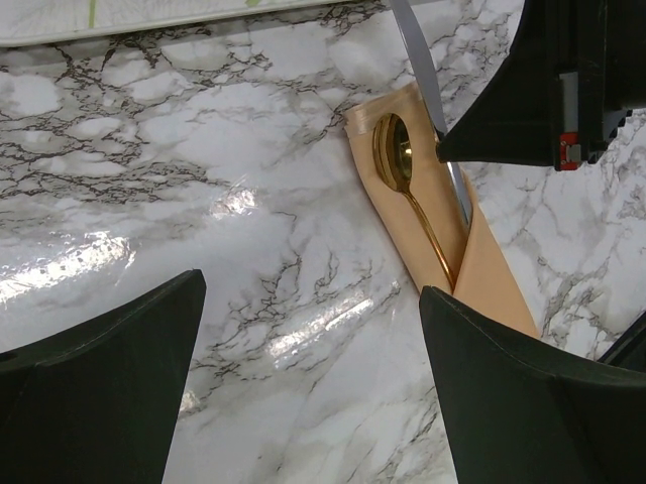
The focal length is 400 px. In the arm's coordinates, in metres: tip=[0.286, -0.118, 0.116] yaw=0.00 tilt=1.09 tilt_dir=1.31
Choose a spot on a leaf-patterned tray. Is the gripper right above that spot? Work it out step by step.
Leaf-patterned tray: at (30, 22)
Spot straight below the gripper: (241, 301)
Gap right in the picture ≈ -0.115 m
Gap up in the picture ≈ 0.139 m
Picture right, in the arm's axes = (cos(yaw), sin(yaw)) = (cos(0.00), sin(0.00)) = (1.000, 0.000)
Picture up, in the arm's axes = (-sin(yaw), cos(yaw)) = (0.000, 1.000)
Move = gap right × picture right + gap up × picture up = -0.115 × (1.000, 0.000) + 0.139 × (0.000, 1.000) = (-0.115, 0.139) m
New position = tip + move = (0.286, -0.118) + (-0.115, 0.139) = (0.171, 0.021) m
Distance to move = √((-0.115)² + 0.139²) = 0.180 m
Lined up (within 0.02 m)? 0.180 ≥ 0.02, so no
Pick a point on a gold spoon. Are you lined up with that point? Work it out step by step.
Gold spoon: at (391, 143)
Spot straight below the gripper: (241, 301)
Gap right in the picture ≈ 0.094 m
Gap up in the picture ≈ 0.108 m
Picture right, in the arm's axes = (cos(yaw), sin(yaw)) = (cos(0.00), sin(0.00)) = (1.000, 0.000)
Picture up, in the arm's axes = (-sin(yaw), cos(yaw)) = (0.000, 1.000)
Move = gap right × picture right + gap up × picture up = 0.094 × (1.000, 0.000) + 0.108 × (0.000, 1.000) = (0.094, 0.108) m
New position = tip + move = (0.286, -0.118) + (0.094, 0.108) = (0.380, -0.010) m
Distance to move = √(0.094² + 0.108²) = 0.143 m
Lined up (within 0.02 m)? 0.143 ≥ 0.02, so no
